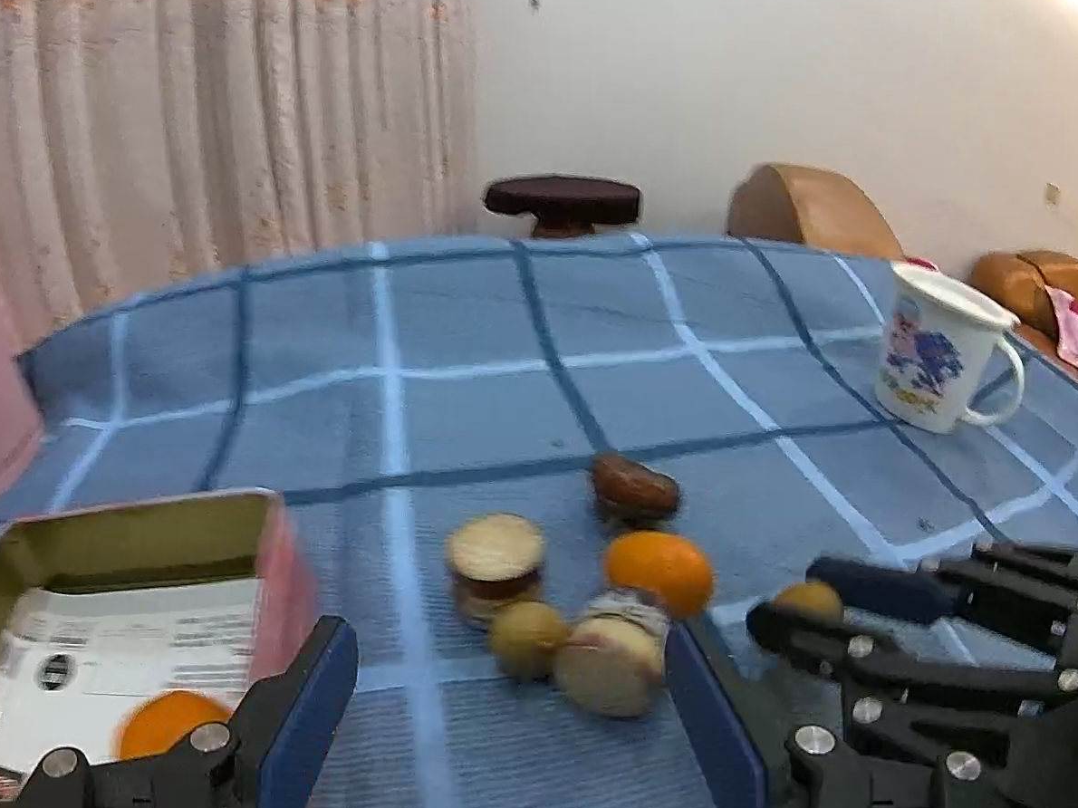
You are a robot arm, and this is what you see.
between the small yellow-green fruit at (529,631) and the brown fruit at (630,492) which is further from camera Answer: the brown fruit
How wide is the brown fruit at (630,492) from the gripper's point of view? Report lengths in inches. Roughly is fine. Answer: 1 inch
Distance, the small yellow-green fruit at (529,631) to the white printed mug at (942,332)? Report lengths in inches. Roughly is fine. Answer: 12 inches
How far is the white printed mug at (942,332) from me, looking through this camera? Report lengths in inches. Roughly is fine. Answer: 10 inches
